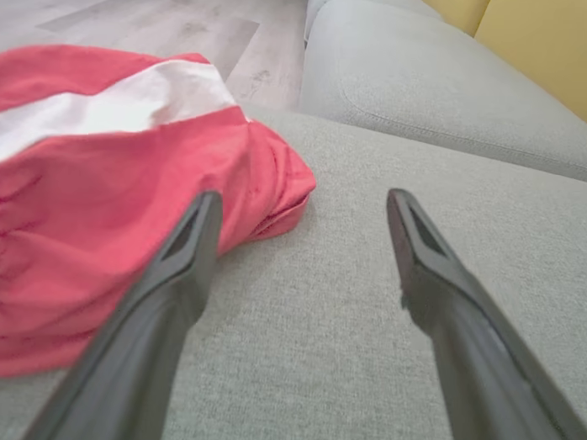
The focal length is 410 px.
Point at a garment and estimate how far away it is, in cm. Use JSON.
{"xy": [0, 206], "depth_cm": 15.1}
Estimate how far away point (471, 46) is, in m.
1.158
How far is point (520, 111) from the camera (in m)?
0.723
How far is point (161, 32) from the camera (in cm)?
179.4
